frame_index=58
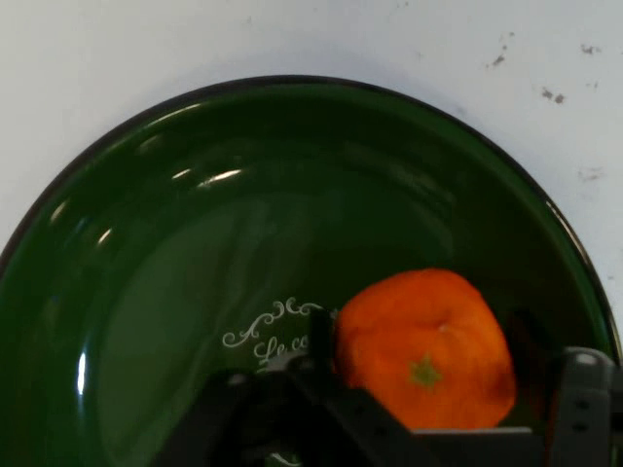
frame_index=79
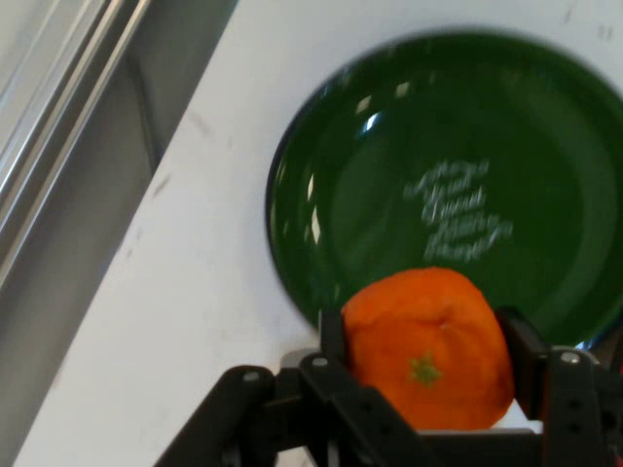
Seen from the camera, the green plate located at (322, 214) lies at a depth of 39cm.
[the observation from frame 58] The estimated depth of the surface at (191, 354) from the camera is 23cm.
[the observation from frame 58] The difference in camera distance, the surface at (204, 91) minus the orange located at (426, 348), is 5cm.
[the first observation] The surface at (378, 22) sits 25cm from the camera.
